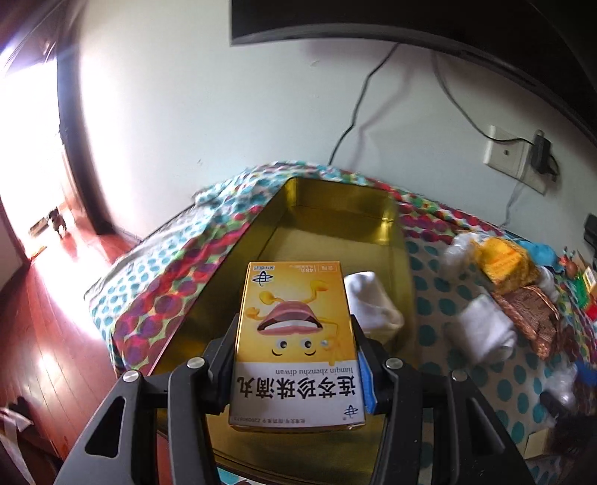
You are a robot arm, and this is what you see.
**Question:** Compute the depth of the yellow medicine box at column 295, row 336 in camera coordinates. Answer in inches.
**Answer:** 3.6 inches

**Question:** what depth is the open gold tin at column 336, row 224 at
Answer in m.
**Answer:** 0.320 metres

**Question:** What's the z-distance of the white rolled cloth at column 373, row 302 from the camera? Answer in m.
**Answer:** 0.156 metres

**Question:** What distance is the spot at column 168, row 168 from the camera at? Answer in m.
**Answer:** 0.704 metres

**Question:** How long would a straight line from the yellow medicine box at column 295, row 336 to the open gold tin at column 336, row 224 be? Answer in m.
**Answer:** 0.249 metres

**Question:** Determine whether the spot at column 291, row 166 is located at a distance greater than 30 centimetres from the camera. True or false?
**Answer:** true

